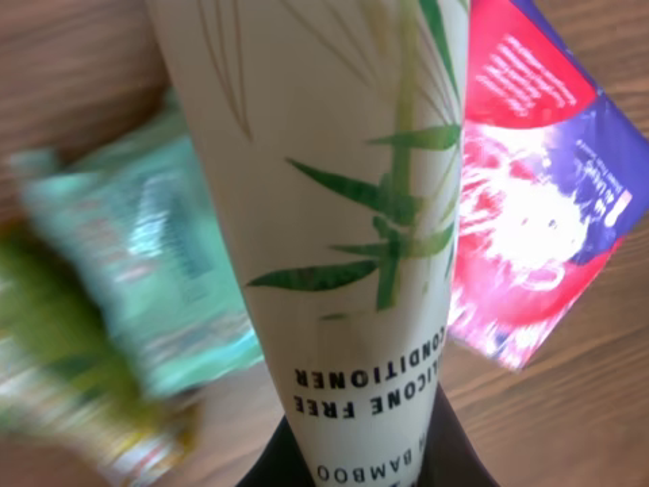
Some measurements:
Operator: Say which is nearer to the lens: the spot at x=208, y=154 or the spot at x=175, y=118.
Robot: spot at x=208, y=154
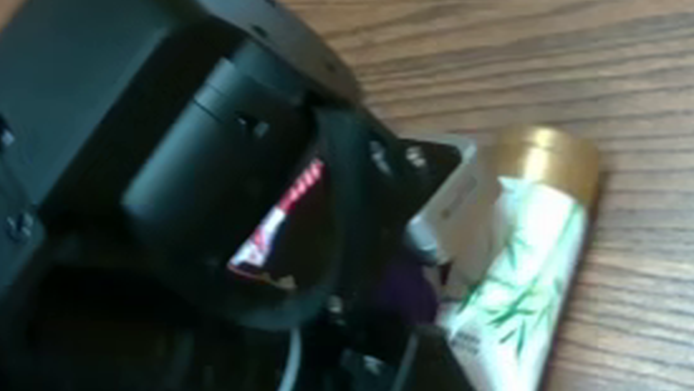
Operator: Say which is nearer to the lens: the spot at x=281, y=99 or the spot at x=445, y=79.
Robot: spot at x=281, y=99
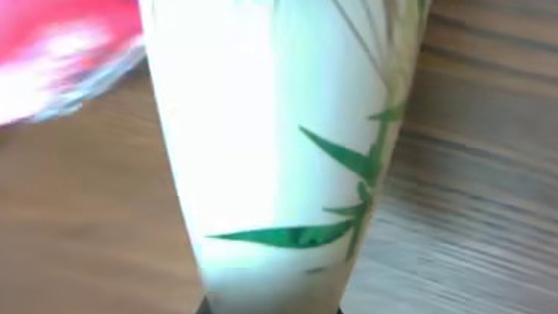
Operator: Say which is nearer to the lens: the spot at x=413, y=313 or the spot at x=45, y=247.
Robot: spot at x=413, y=313
